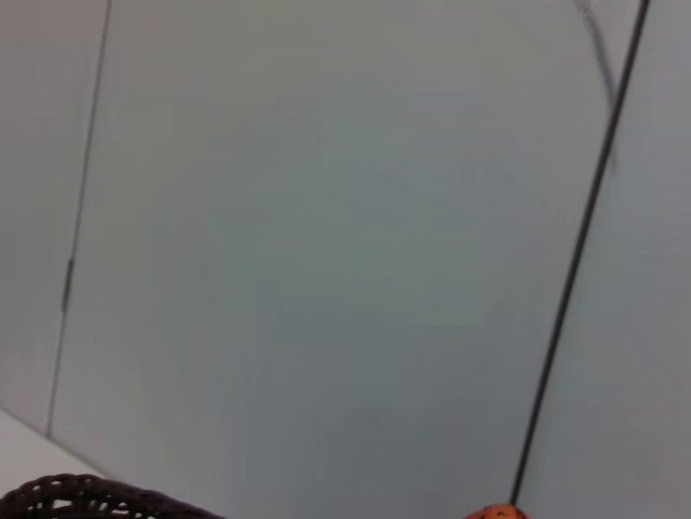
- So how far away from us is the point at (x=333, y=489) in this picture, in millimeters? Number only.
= 471
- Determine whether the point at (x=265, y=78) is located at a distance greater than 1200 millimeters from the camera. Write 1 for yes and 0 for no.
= 0
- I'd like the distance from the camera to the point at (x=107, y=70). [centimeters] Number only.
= 59.3
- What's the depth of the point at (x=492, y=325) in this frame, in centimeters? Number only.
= 39.9
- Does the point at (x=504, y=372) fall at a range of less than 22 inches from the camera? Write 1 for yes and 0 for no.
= 1
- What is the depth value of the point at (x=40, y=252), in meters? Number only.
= 0.662
